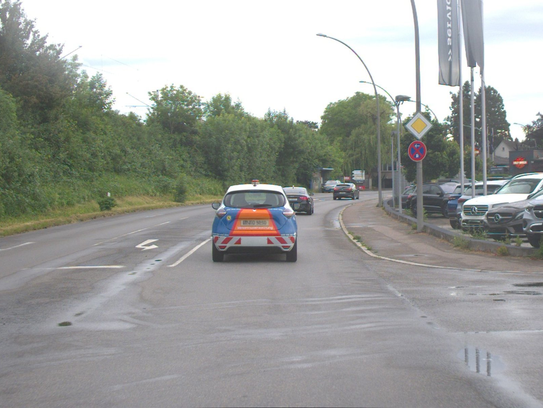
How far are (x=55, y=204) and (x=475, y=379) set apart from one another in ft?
135

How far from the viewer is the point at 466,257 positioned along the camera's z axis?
24738 millimetres

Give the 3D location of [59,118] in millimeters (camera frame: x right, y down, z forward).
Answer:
(-10397, -4152, 57165)

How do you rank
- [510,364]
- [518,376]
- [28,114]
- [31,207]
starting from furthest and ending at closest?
1. [28,114]
2. [31,207]
3. [510,364]
4. [518,376]

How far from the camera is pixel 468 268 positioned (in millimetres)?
22087

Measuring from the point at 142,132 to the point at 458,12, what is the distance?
42866mm

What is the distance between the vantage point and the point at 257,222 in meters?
22.3

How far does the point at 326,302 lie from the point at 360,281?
137 inches

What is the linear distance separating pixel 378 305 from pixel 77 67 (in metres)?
47.1

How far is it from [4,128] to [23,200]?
460 centimetres

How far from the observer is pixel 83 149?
198 feet

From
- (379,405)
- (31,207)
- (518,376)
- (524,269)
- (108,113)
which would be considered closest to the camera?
(379,405)

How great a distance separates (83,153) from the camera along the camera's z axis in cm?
5959

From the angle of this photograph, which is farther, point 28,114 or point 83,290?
point 28,114

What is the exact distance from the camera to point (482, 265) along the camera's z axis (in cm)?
2266

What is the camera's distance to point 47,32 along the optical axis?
59.1m

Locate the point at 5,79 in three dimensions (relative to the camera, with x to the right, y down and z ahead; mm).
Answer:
(-12479, -5795, 54622)

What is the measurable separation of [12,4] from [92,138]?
971 centimetres

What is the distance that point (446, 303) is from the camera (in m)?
15.7

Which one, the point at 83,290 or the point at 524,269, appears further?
the point at 524,269

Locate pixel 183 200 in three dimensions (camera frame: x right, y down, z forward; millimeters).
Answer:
(-5961, -261, 78447)

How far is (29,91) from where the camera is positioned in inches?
2164

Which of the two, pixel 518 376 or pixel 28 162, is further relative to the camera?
pixel 28 162
